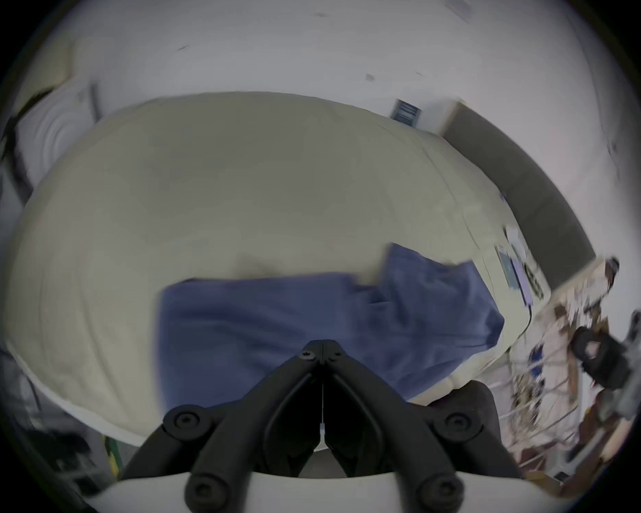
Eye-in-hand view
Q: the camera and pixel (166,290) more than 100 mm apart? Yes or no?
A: Yes.
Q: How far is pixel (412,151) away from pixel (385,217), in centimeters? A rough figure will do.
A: 48 cm.
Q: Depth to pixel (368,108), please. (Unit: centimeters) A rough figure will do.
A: 87 cm.
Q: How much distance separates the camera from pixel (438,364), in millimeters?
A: 220 mm.
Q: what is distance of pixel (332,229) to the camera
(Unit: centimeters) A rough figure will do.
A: 28 cm.
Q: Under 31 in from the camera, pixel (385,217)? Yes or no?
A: Yes.
